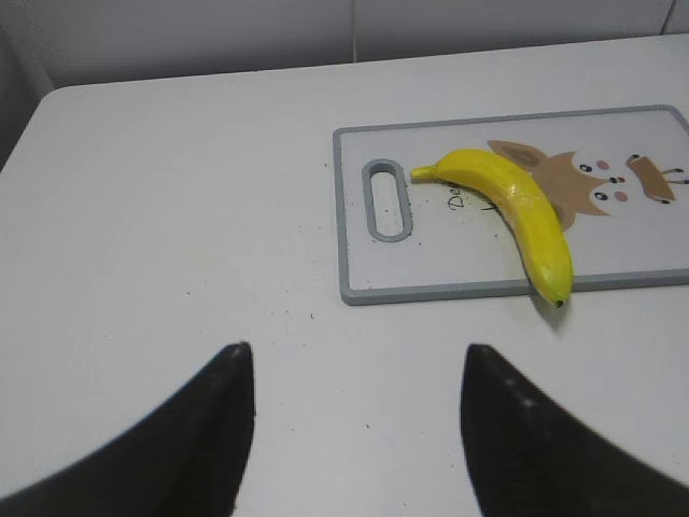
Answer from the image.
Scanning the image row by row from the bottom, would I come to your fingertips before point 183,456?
no
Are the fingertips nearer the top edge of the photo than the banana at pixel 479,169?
no
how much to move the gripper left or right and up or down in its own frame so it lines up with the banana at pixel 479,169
right: 11.8 cm, down: 4.1 cm
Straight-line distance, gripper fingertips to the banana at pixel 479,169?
39.6 cm
